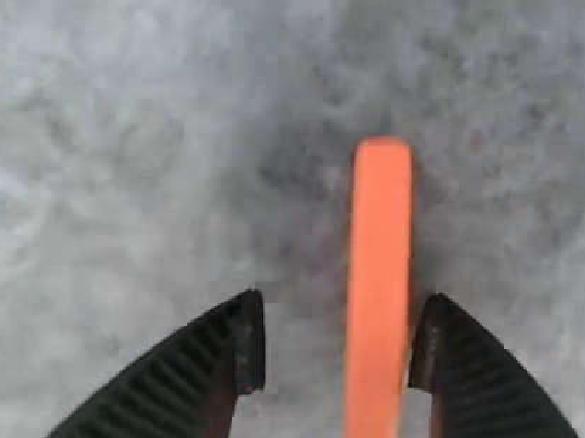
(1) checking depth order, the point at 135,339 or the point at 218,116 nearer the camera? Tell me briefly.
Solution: the point at 218,116
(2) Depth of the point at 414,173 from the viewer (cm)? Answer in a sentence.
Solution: The depth is 11 cm.
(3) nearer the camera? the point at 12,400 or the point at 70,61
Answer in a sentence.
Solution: It looks like the point at 70,61 is nearer.
